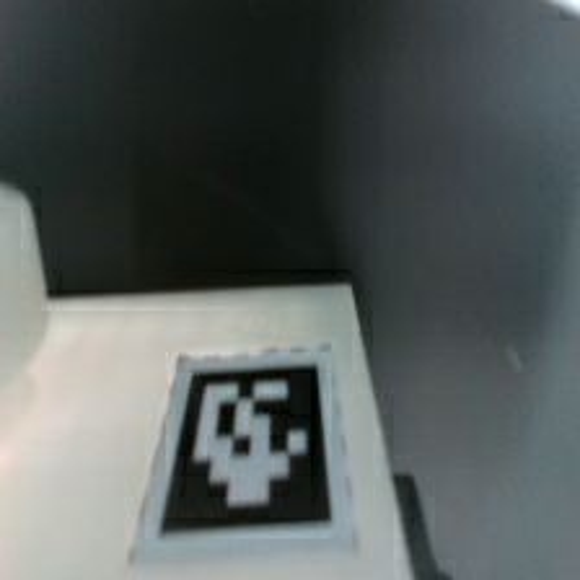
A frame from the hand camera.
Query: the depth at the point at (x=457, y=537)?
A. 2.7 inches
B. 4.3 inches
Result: B
